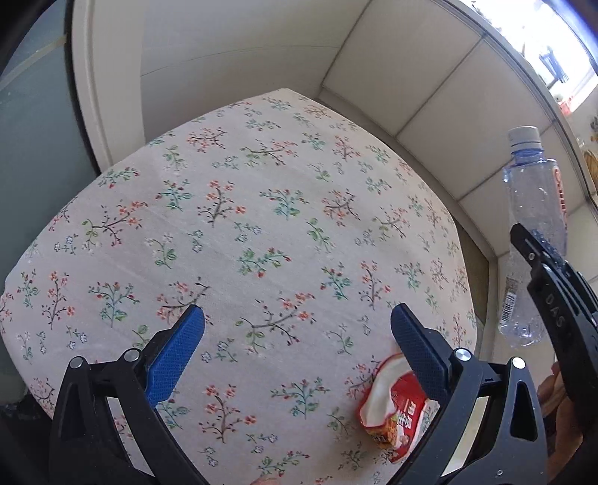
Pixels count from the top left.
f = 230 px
Q1. What's the z-distance of the floral tablecloth at (x=262, y=224) from the camera in cm? Just the number.
A1. 24.7

Q2. Please compare the spot at (x=283, y=66) and the spot at (x=348, y=431) and say which is nearer to the camera.
A2. spot at (x=348, y=431)

Q3. Tell me how far into the scene the spot at (x=254, y=260) sits, measured from the camera. Measure in cm. Just the number.
A3. 22.7

Q4. How far off is the spot at (x=157, y=244) from whoever took this picture in cm? Just the number.
A4. 19.5

Q5. Which is closest to the camera between the spot at (x=451, y=226) and the spot at (x=250, y=98)?
A5. spot at (x=250, y=98)

Q6. If I drew a straight line from the spot at (x=254, y=260) to the floral tablecloth at (x=262, y=224), how long would it be in cm? Just the number.
A6. 4.3

